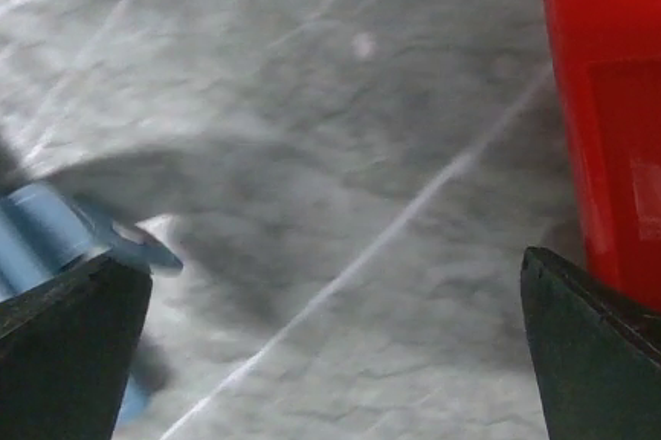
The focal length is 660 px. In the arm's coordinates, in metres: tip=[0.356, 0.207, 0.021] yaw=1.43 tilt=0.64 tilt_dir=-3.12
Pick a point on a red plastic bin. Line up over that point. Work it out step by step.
Red plastic bin: pixel (643, 11)
Going straight down, the gripper lands at: (338, 246)
Error right in the image ≈ 0.057 m
Error up in the image ≈ 0.055 m
Image right, in the arm's axes = (cos(yaw), sin(yaw)) = (cos(1.43), sin(1.43)) = (0.140, 0.990)
Image up, in the arm's axes = (-sin(yaw), cos(yaw)) = (-0.990, 0.140)
Move = error right × image right + error up × image up = 0.057 × (0.140, 0.990) + 0.055 × (-0.990, 0.140) = (-0.046, 0.064) m
New position = tip + move = (0.356, 0.207) + (-0.046, 0.064) = (0.310, 0.271) m
Length of the move = √((-0.046)² + 0.064²) = 0.079 m
Lined up before moving (within 0.02 m)? 0.079 ≥ 0.02, so no
